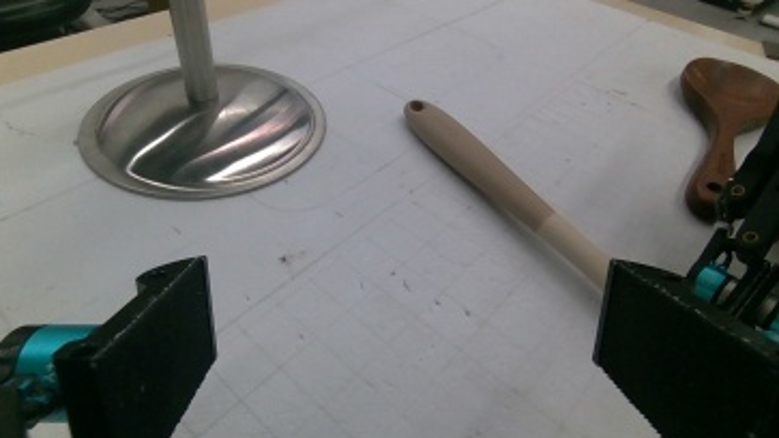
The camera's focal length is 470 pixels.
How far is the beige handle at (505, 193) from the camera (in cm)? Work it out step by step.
Real span ≈ 2.0 cm
Edge pixels: (494, 207), (520, 178)
Span in pixels = √((520 - 494)² + (207 - 178)²) = 39 px
Depth = focal length · real span / span in pixels = 470 · 2.0 / 39 = 24.1 cm
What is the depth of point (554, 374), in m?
0.19
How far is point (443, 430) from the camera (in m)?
0.17
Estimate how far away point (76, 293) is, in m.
0.20
